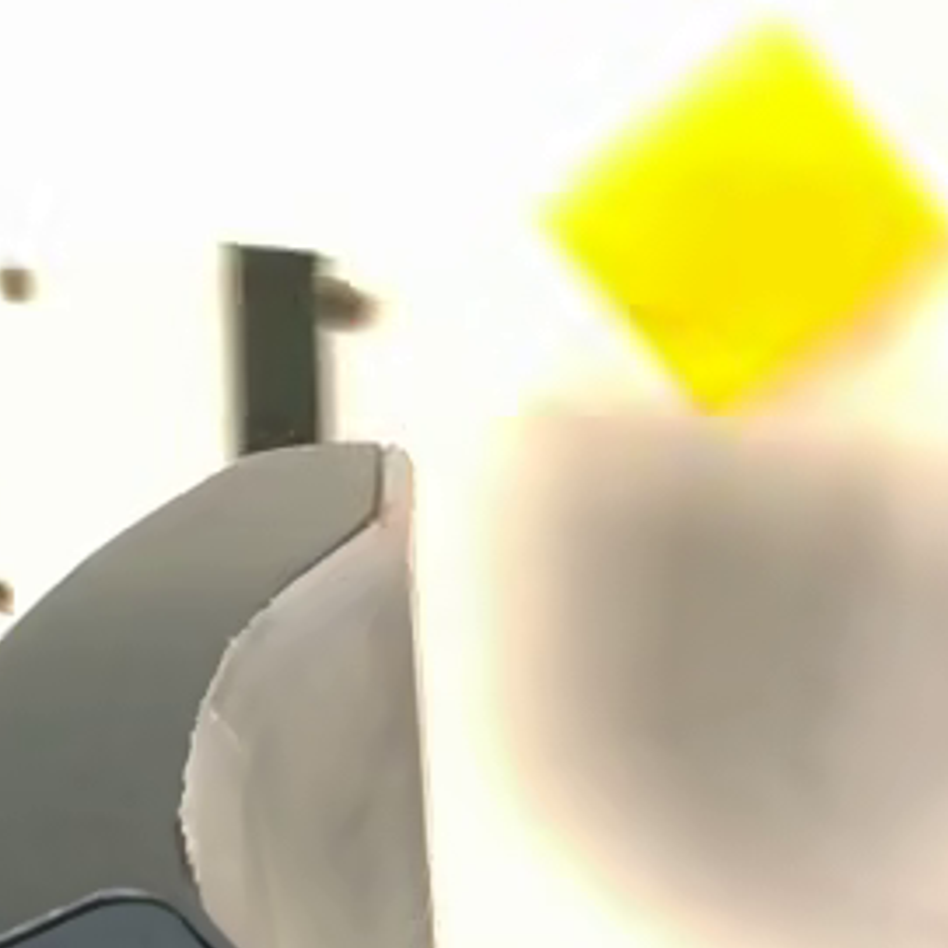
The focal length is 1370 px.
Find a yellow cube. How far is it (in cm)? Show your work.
Location: (750, 225)
Opposite edges: (636, 323), (870, 129)
Size in pixels = √((870 - 636)² + (323 - 129)²) = 304 px
Real size ≈ 3.8 cm
Distance from the camera = focal length · real size / size in pixels = 1370 · 3.8 / 304 = 17.1 cm
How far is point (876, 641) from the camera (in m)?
0.25
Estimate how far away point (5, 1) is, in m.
0.23
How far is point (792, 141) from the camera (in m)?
0.17
